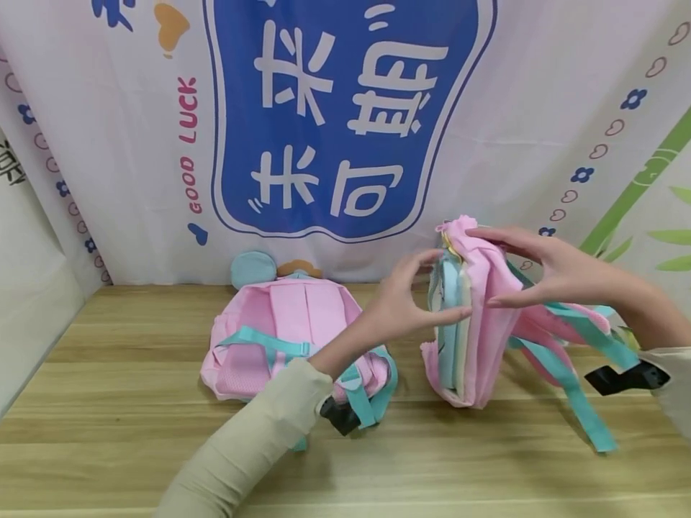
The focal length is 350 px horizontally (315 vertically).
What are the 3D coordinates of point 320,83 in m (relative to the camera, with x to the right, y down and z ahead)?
(-0.034, -0.263, 0.467)

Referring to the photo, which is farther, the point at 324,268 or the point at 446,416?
the point at 324,268

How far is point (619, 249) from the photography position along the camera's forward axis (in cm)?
69.1

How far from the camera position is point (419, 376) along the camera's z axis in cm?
58.6

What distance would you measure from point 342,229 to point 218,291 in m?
0.299

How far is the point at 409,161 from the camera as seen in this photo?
0.609 m

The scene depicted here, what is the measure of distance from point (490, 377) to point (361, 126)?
421mm

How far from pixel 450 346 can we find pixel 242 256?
426 mm

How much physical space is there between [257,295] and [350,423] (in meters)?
0.339

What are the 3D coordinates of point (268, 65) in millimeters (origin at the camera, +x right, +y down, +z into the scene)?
(-106, -297, 471)

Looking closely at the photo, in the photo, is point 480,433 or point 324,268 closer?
point 480,433

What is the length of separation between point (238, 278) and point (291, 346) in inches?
9.64

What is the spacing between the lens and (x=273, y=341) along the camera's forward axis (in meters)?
0.490

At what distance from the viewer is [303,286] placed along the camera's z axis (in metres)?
0.677

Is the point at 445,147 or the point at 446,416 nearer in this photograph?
the point at 446,416

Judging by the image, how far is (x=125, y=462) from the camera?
425 mm

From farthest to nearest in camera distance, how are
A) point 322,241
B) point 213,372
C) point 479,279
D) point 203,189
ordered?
1. point 322,241
2. point 203,189
3. point 213,372
4. point 479,279

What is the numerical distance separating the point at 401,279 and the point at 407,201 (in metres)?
0.304

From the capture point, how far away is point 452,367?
1.558 feet

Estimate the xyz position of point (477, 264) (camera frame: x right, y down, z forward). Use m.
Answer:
(0.149, 0.007, 0.412)

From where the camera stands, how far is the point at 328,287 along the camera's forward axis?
2.238 ft

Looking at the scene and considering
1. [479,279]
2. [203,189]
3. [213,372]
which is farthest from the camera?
[203,189]

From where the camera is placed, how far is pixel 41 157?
51.8 centimetres
